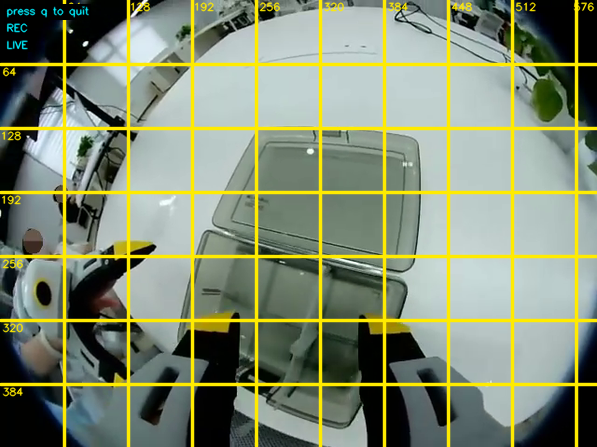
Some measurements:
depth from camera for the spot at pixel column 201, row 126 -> 0.29 metres
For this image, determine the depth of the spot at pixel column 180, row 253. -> 0.22 metres
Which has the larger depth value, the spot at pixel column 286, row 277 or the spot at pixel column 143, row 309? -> The spot at pixel column 143, row 309
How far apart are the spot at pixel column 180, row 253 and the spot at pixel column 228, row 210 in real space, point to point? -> 0.11 metres
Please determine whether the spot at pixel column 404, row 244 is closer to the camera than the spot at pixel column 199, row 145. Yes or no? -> Yes
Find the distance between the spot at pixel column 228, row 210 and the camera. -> 0.17 metres
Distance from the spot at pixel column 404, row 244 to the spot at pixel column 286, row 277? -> 0.10 metres
